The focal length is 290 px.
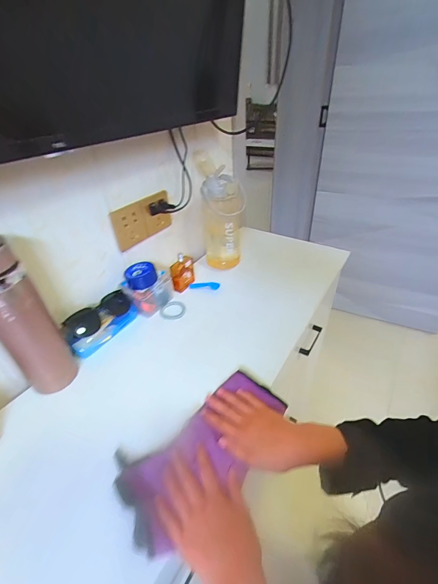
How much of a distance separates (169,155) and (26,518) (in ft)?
2.39

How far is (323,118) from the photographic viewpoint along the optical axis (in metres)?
1.78

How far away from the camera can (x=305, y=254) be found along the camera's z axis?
920 millimetres

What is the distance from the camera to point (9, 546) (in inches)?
16.16

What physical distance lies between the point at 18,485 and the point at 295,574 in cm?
85.6

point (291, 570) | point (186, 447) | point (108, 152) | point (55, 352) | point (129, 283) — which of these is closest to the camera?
point (186, 447)

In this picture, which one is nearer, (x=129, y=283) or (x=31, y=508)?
(x=31, y=508)

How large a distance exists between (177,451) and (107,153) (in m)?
0.54

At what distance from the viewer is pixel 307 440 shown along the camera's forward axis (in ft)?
1.23

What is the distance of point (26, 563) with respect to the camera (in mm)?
410

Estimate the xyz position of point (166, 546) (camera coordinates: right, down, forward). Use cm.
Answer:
(-6.0, 29.3, 32.9)

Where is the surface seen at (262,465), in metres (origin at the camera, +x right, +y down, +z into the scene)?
(0.057, 0.230, 0.379)

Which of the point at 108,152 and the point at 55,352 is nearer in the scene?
the point at 55,352

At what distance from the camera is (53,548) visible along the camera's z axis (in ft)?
1.42

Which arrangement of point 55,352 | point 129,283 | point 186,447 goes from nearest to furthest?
point 186,447 → point 55,352 → point 129,283

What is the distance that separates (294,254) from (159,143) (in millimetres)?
521

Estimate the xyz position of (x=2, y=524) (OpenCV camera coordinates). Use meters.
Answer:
(-0.316, 0.339, 0.417)

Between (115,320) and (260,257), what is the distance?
521 millimetres

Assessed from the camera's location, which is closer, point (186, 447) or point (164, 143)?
point (186, 447)

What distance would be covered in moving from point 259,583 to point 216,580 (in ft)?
0.14

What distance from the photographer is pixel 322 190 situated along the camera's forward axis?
6.219 feet

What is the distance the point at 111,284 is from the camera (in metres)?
0.65

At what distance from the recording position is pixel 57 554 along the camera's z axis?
1.414 feet
